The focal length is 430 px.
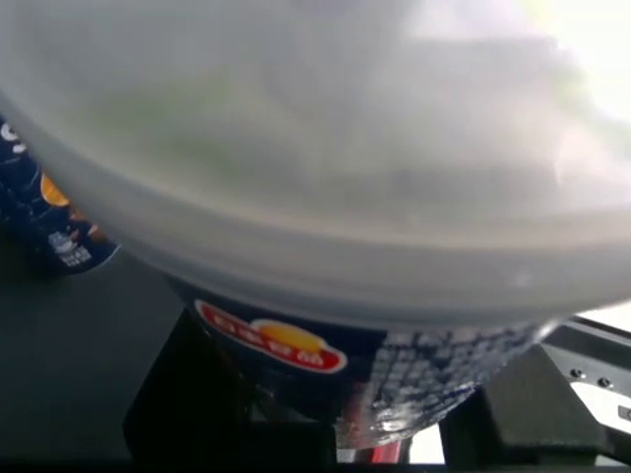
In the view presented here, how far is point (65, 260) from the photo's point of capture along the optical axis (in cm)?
27.8

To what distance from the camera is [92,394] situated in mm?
248

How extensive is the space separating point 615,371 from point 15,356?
1.723ft

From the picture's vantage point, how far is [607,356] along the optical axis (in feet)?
1.46

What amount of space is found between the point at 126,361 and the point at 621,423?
42.4cm

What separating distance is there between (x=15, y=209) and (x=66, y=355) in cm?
9.4

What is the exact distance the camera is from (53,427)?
0.780 ft

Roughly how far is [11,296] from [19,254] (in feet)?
0.12

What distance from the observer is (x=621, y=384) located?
1.418ft

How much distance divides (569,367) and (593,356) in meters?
0.03

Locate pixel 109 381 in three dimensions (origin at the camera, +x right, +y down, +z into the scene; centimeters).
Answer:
(-12.3, 8.7, 25.3)

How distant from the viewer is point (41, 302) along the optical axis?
280 mm

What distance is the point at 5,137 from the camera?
0.20m

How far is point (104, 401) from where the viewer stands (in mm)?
247

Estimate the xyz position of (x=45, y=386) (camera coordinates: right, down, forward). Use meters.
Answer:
(-0.161, 0.090, 0.249)

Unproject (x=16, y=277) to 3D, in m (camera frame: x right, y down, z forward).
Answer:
(-0.207, 0.029, 0.290)

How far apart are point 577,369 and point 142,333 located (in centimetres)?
41.2

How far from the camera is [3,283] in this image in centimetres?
28.7
